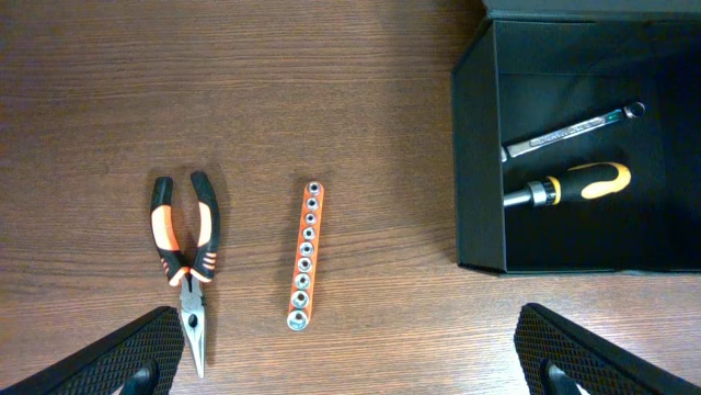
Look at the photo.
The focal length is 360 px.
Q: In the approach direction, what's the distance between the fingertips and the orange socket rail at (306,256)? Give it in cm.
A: 16.7 centimetres from the fingertips.
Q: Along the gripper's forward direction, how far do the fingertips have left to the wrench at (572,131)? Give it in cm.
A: Something like 24.3 centimetres.
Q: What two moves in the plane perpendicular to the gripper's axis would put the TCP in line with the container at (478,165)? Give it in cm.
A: You'd move 9.8 centimetres right and 2.5 centimetres down.
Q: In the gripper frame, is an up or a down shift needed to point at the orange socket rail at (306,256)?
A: It's down.
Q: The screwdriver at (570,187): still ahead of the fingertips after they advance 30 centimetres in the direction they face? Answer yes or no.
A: No.
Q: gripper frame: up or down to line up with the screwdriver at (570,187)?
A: It's down.
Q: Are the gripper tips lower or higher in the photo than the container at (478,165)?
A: In the photo, the gripper tips appear lower than the container at (478,165).
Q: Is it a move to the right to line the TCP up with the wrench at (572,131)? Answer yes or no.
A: Yes.
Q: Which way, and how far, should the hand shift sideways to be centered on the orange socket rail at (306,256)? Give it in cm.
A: My estimate is 3.6 centimetres left.
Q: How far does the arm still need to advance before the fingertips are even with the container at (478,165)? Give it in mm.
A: Approx. 185 millimetres.
